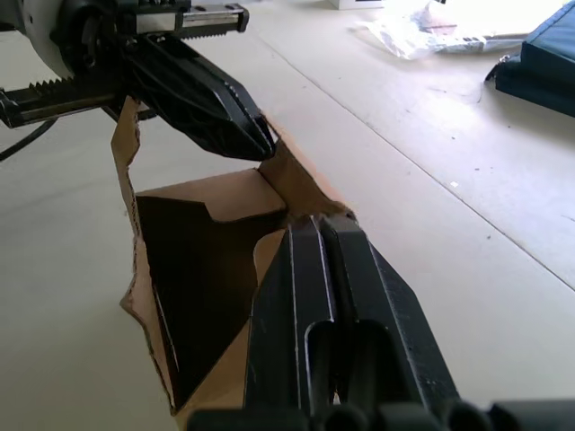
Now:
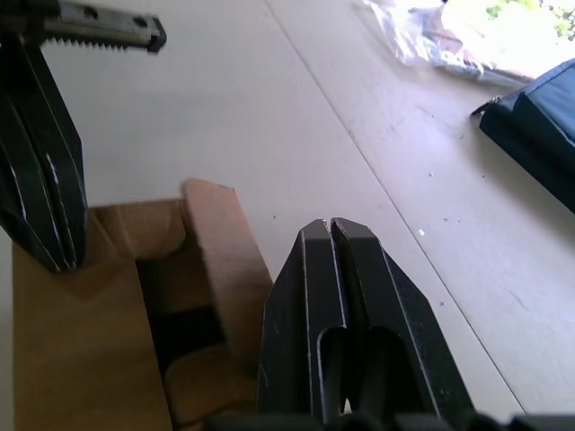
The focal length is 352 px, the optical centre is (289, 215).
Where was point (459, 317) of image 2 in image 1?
[510, 245]
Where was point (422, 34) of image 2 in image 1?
[418, 31]
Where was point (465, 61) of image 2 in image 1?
[465, 38]
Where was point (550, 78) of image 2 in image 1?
[553, 22]
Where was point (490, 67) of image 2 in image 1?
[492, 36]
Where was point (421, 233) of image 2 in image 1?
[454, 184]
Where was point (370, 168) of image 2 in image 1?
[393, 146]
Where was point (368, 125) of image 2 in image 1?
[383, 114]
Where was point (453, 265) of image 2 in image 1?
[493, 204]
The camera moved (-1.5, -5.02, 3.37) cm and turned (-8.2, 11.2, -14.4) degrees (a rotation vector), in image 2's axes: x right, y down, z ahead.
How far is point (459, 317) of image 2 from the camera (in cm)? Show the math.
Match in image 1: (510, 245)
Lens distortion: small
With the camera's turn undone = (510, 245) rotated by (8.2, -11.2, 14.4) degrees = (416, 235)
Parallax in y = 235 - 317 = -82 px
Pixels from centre = 235 - 215 = 20 px
Depth = (focal length * move down - pixels from centre * move ahead) / parallax = (352 * (-5.02) - 20 * 3.37) / (-82) = (-1767.04 - 67.4) / (-82) = -1834.44 / (-82) = 22.4 cm
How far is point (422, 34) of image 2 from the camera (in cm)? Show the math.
Match in image 1: (418, 31)
Lens distortion: small
With the camera's turn undone = (418, 31) rotated by (8.2, -11.2, 14.4) degrees = (400, 8)
Parallax in y = 8 - 34 = -26 px
Pixels from centre = 8 - 215 = -207 px
Depth = (focal length * move down - pixels from centre * move ahead) / parallax = (352 * (-5.02) - (-207) * 3.37) / (-26) = (-1767.04 - (-697.59)) / (-26) = -1069.45 / (-26) = 41.1 cm
